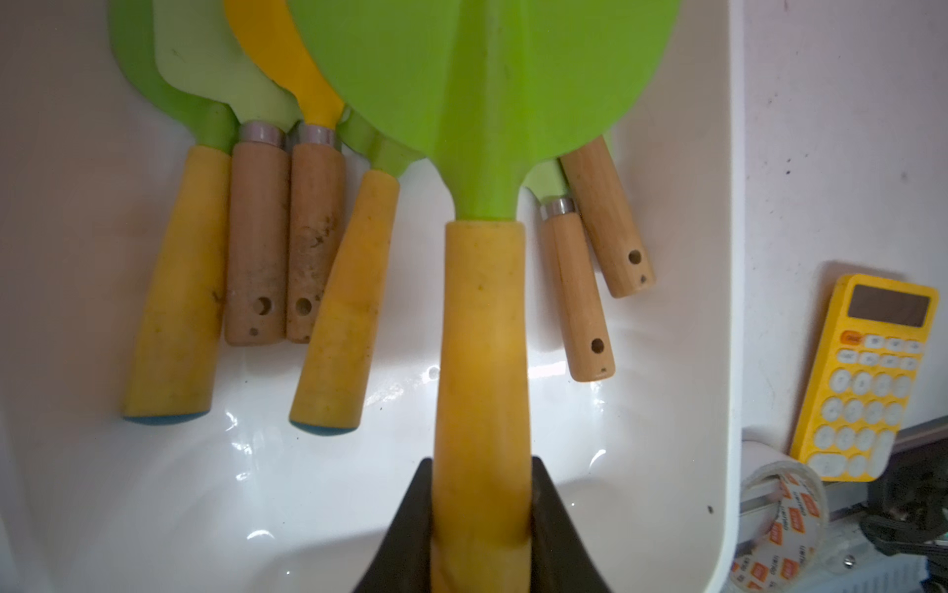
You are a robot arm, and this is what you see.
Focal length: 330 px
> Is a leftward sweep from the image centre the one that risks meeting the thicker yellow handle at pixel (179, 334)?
yes
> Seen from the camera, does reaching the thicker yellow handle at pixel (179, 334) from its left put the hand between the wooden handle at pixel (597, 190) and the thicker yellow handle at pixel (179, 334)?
no
